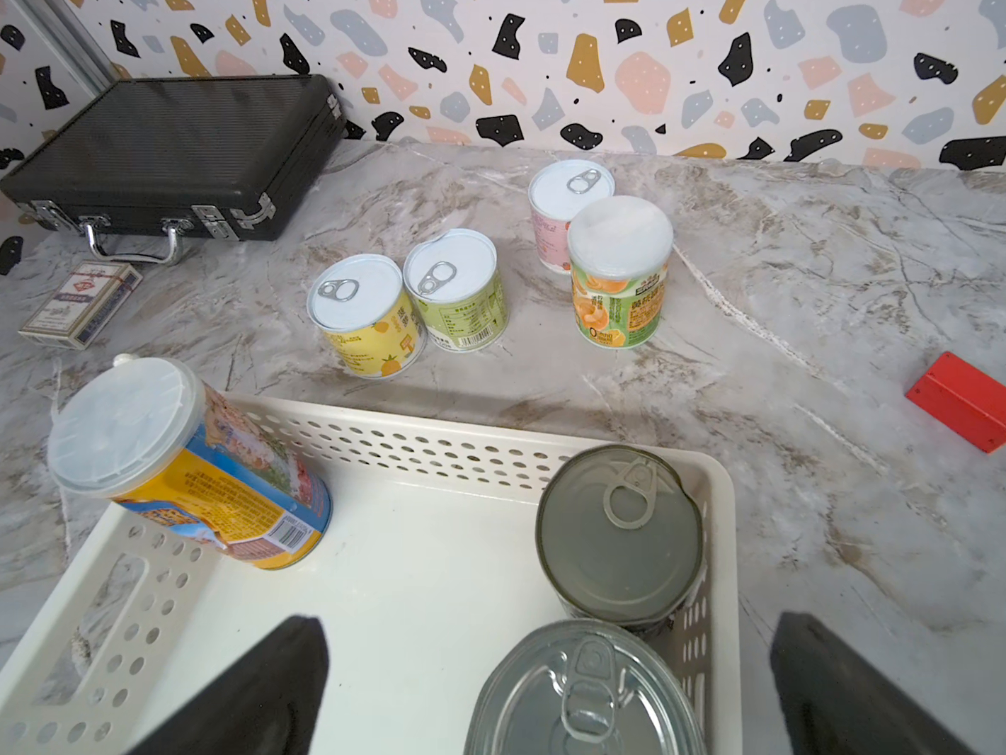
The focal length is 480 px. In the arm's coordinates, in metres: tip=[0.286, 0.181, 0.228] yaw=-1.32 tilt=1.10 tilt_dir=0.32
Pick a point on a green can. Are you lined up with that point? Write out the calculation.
Green can: pixel (451, 273)
Going straight down, the gripper lands at: (589, 688)
Gap right in the image: about -0.102 m
Gap up in the image: about 0.259 m
Image right, in the arm's axes = (cos(yaw), sin(yaw)) = (cos(-1.32), sin(-1.32)) = (0.248, -0.969)
Image up, in the arm's axes = (-sin(yaw), cos(yaw)) = (0.969, 0.248)
Move = gap right * image right + gap up * image up = -0.102 * (0.248, -0.969) + 0.259 * (0.969, 0.248) = (0.226, 0.163) m
Target = tip + move = (0.286, 0.181) + (0.226, 0.163) = (0.512, 0.344) m
Length of the move = sqrt(0.226^2 + 0.163^2) = 0.279 m
Lined up (within 0.02 m)? 0.279 >= 0.02, so no
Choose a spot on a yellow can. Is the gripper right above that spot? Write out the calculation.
Yellow can: pixel (361, 311)
Going straight down, the gripper lands at: (589, 688)
Gap right in the image: about -0.168 m
Gap up in the image: about 0.228 m
Image right, in the arm's axes = (cos(yaw), sin(yaw)) = (cos(-1.32), sin(-1.32)) = (0.248, -0.969)
Image up, in the arm's axes = (-sin(yaw), cos(yaw)) = (0.969, 0.248)
Move = gap right * image right + gap up * image up = -0.168 * (0.248, -0.969) + 0.228 * (0.969, 0.248) = (0.179, 0.219) m
Target = tip + move = (0.286, 0.181) + (0.179, 0.219) = (0.465, 0.400) m
Length of the move = sqrt(0.179^2 + 0.219^2) = 0.283 m
Lined up (within 0.02 m)? 0.283 >= 0.02, so no
